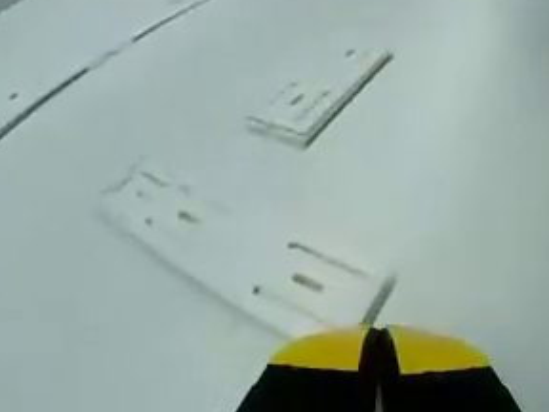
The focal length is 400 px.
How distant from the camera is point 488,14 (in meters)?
0.310

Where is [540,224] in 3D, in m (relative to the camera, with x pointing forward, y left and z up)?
(0.159, -0.123, -0.011)

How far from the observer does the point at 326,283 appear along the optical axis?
163 mm

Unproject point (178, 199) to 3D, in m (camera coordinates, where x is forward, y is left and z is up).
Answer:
(0.212, 0.052, 0.003)

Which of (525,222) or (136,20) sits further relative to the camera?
(136,20)

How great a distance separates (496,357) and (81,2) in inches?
27.83

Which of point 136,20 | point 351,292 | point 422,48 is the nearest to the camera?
point 351,292

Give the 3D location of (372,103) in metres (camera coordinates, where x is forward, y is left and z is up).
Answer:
(0.243, -0.061, 0.064)

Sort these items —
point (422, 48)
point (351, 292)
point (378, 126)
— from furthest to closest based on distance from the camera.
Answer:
point (422, 48) → point (378, 126) → point (351, 292)

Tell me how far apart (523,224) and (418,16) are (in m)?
0.244

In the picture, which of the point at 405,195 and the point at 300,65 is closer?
the point at 405,195

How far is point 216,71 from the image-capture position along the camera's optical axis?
30.2cm

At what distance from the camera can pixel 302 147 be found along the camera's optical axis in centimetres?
22.4

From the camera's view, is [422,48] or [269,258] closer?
[269,258]

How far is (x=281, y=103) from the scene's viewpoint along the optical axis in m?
0.252

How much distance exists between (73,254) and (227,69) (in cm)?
18.1

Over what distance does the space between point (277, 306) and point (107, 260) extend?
9.4 centimetres

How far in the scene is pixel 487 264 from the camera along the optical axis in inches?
6.08

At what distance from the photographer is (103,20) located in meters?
0.454

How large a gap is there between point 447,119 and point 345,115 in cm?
6.2

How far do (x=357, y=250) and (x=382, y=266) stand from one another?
0.044 feet

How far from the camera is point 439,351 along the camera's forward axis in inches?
3.61

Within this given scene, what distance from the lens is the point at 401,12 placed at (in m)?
0.329
